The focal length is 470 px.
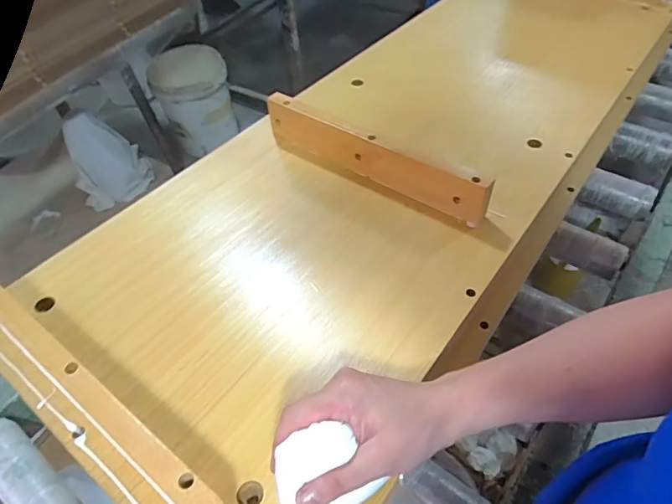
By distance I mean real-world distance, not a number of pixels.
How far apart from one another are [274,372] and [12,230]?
1702mm

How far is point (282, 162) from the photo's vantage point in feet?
1.954

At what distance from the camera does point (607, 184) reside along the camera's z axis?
2.647ft

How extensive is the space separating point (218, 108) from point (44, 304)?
4.777 feet

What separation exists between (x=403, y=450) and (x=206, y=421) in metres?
0.170

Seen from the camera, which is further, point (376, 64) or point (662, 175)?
point (662, 175)

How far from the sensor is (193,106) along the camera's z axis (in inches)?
68.77

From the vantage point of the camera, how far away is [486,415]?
316mm

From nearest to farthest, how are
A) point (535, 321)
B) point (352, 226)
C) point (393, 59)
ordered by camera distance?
point (352, 226)
point (535, 321)
point (393, 59)

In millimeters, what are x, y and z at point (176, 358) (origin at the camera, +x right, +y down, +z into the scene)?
(-142, 95, 417)

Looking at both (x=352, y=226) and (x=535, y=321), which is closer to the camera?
(x=352, y=226)

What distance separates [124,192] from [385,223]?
4.429ft

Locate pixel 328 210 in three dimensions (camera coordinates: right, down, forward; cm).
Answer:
(-0.8, -4.8, 53.9)

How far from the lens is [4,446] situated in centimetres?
61.8

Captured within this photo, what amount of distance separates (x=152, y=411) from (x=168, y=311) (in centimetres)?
9.9

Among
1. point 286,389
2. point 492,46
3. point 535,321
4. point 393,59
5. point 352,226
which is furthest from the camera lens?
point 492,46

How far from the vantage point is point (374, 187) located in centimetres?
57.4

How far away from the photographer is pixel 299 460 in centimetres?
29.8

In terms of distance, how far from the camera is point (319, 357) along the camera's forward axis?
419 mm

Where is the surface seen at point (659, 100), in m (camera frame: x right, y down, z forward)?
(0.641, -0.300, 0.927)

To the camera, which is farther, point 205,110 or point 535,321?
point 205,110

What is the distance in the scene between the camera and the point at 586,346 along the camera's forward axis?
33.4 cm

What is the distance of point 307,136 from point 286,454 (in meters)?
0.406
